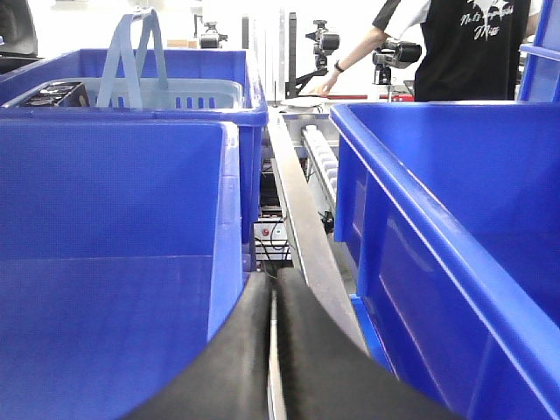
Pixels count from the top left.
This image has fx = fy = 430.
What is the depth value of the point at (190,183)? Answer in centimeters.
45.3 cm
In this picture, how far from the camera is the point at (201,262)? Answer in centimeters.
48.1 cm
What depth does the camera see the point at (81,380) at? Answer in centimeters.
34.0 cm
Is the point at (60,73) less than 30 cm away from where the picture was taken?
no
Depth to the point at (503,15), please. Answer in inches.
54.5 in
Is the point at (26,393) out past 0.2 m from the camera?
yes
